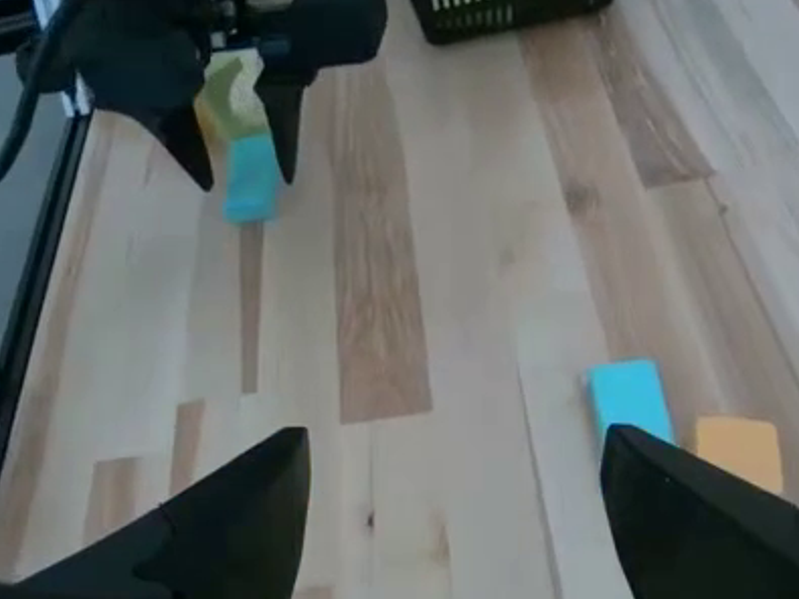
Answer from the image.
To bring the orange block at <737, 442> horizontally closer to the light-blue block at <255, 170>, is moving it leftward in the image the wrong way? no
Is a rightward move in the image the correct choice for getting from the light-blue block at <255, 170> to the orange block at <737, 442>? yes
